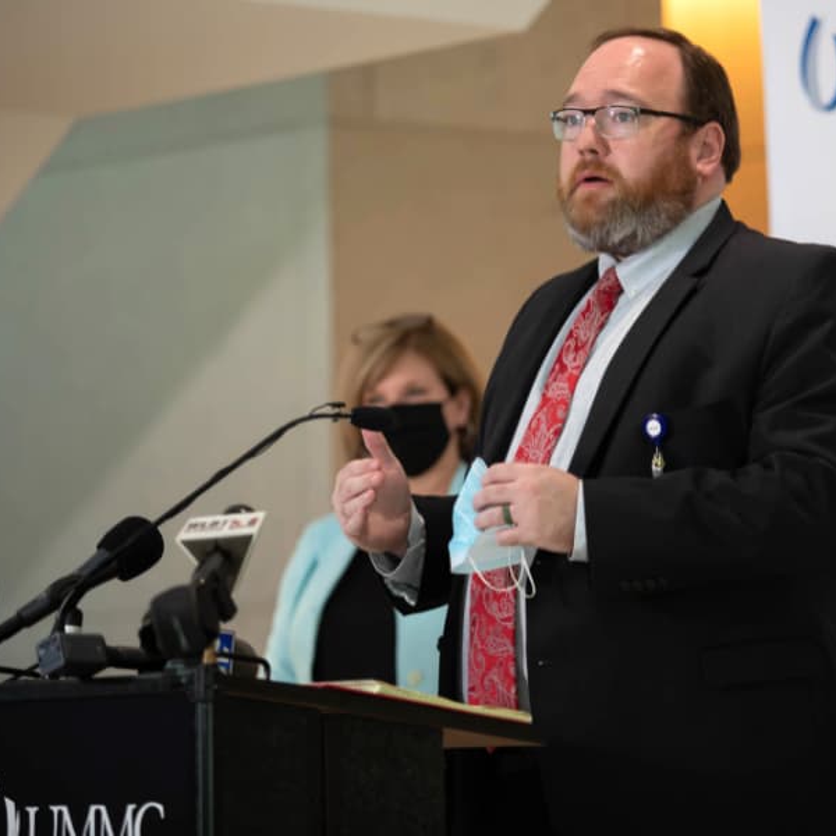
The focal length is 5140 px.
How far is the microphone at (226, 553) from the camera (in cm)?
476.6
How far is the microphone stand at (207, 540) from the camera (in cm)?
467.9
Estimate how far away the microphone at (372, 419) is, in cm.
494.7
